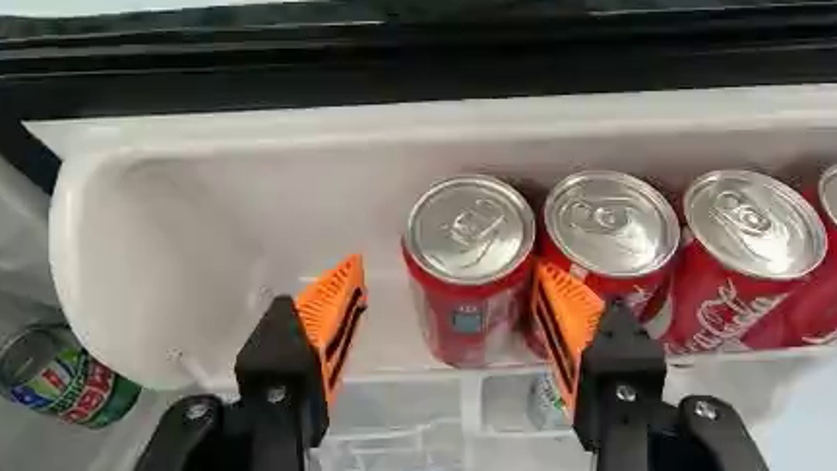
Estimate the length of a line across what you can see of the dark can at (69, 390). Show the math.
Real size ≈ 12.0 cm
Edge pixels: (9, 341), (112, 424)
Size in pixels = √((112 − 9)² + (424 − 341)²) = 132 px
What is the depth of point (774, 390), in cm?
31.4
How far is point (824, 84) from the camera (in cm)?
17.6
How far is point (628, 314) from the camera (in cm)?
14.0
